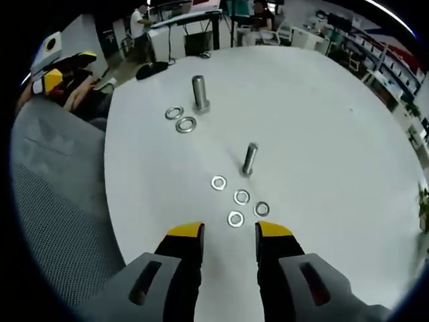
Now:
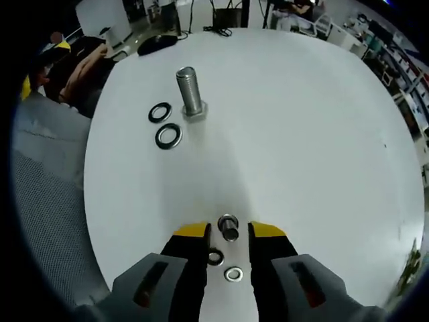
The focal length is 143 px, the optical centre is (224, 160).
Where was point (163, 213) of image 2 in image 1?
[192, 175]
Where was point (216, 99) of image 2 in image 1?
[214, 99]
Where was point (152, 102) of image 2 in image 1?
[164, 108]
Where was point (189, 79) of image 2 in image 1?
[200, 81]
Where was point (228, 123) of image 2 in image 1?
[226, 111]
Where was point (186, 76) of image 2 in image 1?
[198, 79]
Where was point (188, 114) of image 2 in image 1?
[198, 108]
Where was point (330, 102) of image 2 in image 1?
[295, 88]
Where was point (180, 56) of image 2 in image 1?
[175, 77]
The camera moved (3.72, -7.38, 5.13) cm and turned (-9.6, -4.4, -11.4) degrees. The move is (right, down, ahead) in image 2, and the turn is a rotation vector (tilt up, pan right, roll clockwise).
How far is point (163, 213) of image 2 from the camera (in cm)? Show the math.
Same point in image 1: (192, 175)
Lens distortion: too large to triangulate
Depth by eye ≈ 13.3 cm
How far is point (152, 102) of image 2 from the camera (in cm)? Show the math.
Same point in image 1: (164, 108)
Lens distortion: too large to triangulate
Depth by eye ≈ 18.4 cm
